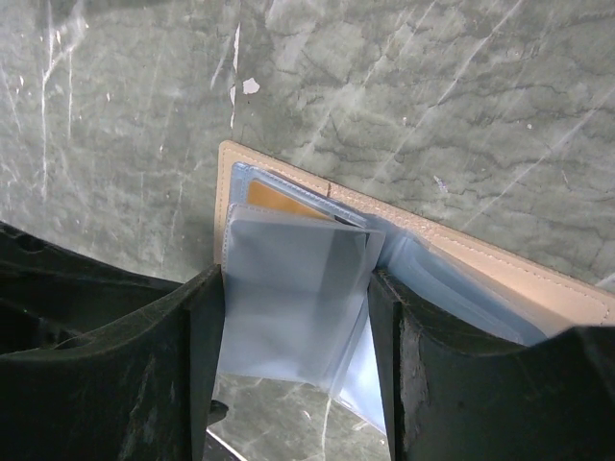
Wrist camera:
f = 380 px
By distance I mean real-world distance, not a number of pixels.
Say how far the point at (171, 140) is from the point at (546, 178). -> about 167 mm
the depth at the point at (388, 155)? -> about 133 mm
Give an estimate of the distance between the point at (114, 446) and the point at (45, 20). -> about 250 mm
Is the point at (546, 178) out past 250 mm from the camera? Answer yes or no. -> no
